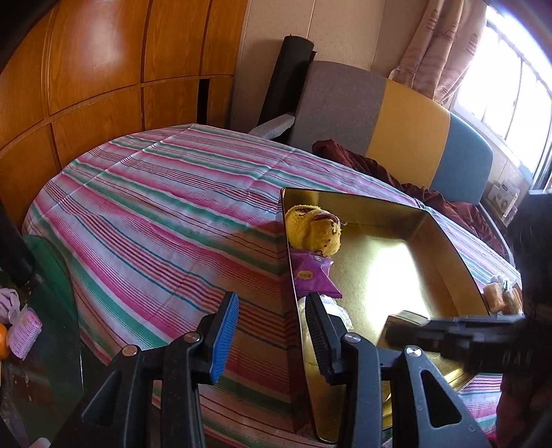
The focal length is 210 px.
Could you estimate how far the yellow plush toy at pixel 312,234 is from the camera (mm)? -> 232mm
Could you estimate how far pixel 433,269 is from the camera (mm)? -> 272mm
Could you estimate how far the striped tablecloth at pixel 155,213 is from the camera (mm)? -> 272mm
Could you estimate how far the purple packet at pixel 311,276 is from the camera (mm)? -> 196mm
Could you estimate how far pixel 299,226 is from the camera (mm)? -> 242mm
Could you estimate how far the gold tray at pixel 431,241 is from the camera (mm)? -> 289mm
